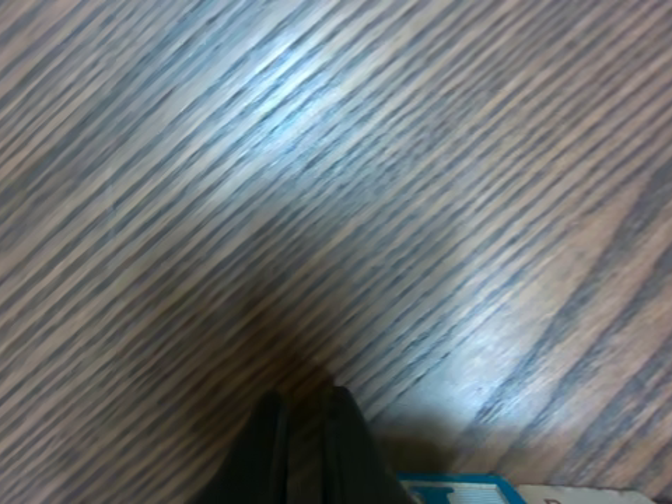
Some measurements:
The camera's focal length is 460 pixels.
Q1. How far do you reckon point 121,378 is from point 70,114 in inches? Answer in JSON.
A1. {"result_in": 2.2}

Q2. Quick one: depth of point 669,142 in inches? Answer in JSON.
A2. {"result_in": 3.9}

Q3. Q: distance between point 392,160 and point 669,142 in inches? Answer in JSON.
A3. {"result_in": 2.3}

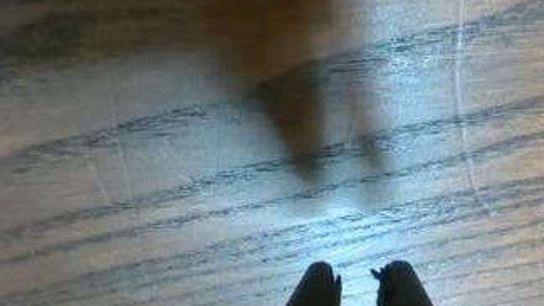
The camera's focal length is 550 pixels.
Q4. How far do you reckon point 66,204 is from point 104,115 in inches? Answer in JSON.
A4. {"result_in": 0.9}

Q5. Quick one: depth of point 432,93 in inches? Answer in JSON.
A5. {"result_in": 3.4}

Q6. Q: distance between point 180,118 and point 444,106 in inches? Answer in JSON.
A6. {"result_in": 1.7}

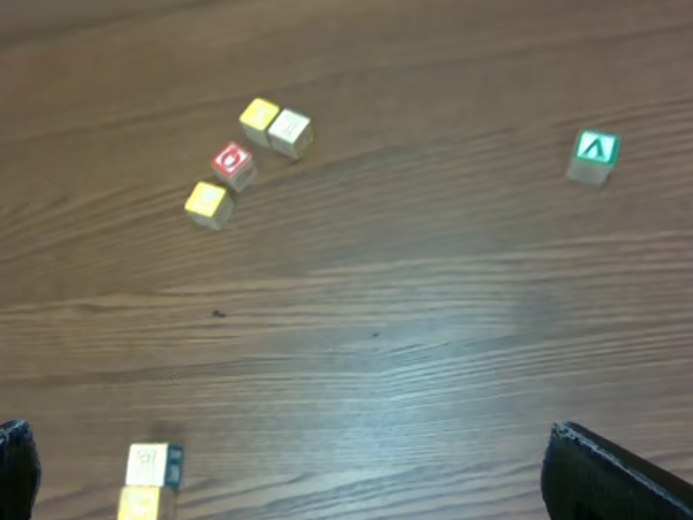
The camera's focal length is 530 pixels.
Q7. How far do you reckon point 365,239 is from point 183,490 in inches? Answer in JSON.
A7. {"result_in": 10.0}

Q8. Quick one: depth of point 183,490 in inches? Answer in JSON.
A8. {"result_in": 15.7}

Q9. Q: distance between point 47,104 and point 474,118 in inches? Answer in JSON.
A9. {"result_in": 18.9}

